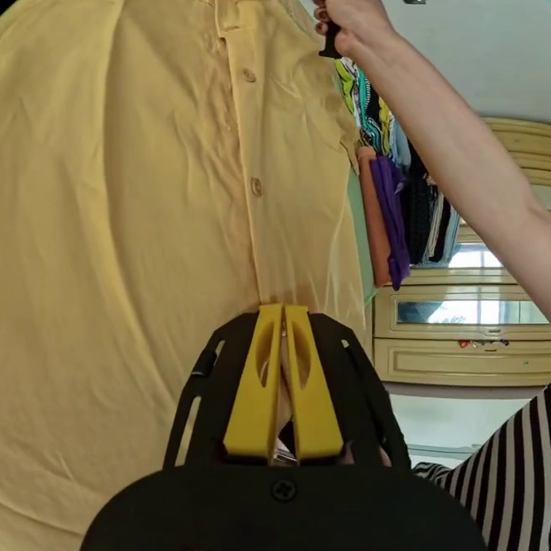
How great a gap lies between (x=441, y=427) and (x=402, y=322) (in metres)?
0.88

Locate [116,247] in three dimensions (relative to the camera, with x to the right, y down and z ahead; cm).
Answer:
(-7.1, -1.5, 9.1)

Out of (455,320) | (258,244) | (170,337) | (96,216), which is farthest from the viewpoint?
(455,320)

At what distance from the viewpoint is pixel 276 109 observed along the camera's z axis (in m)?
0.22

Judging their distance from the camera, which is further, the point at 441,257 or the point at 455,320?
the point at 455,320

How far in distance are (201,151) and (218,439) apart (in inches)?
6.09

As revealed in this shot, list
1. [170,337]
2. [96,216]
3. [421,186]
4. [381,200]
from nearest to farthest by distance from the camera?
[96,216]
[170,337]
[381,200]
[421,186]

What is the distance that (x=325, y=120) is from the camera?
1.176 feet

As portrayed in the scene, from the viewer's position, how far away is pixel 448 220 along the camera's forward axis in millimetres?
833

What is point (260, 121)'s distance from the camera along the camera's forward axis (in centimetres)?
19.6

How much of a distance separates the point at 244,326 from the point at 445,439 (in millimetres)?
2002

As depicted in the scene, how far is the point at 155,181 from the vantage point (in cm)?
11.1

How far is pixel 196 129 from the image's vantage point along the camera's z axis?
0.13m

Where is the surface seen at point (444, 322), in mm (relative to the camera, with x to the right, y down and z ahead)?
(1057, 256, 1202)

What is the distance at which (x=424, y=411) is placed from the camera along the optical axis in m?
1.23

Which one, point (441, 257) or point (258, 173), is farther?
point (441, 257)

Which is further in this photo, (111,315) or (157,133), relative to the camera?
(157,133)

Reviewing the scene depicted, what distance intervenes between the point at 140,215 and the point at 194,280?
46 mm

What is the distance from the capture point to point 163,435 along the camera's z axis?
0.302 feet

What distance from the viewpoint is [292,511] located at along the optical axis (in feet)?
0.11

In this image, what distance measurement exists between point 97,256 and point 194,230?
0.06 metres

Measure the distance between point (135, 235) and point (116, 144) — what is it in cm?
4.9

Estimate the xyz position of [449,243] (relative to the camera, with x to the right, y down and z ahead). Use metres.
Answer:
(0.745, -0.169, 0.838)
